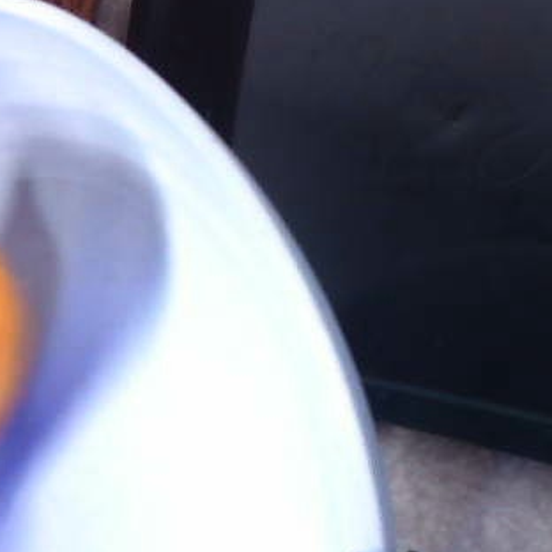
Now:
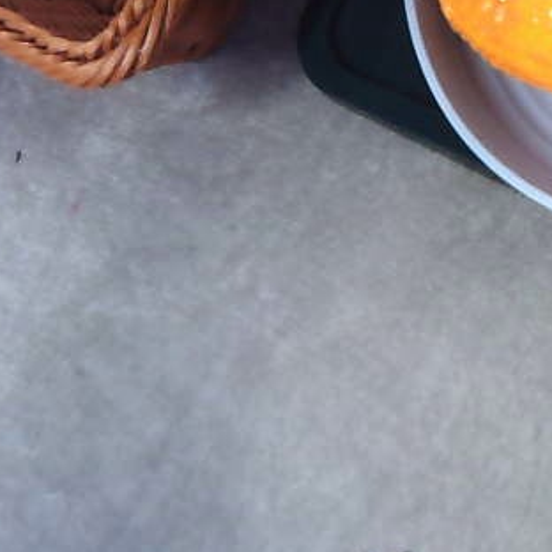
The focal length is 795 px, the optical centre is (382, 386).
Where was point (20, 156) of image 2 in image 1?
out of view
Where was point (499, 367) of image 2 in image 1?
out of view
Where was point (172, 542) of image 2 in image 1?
out of view
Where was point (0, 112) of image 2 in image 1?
out of view
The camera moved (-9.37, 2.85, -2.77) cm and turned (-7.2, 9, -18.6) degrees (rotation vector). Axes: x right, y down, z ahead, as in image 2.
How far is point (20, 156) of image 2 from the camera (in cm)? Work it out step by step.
Match in image 1: out of view, so can't triangulate
Depth ≈ 34.7 cm
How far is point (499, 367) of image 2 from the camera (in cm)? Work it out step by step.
Match in image 1: out of view, so can't triangulate
Depth ≈ 25.0 cm
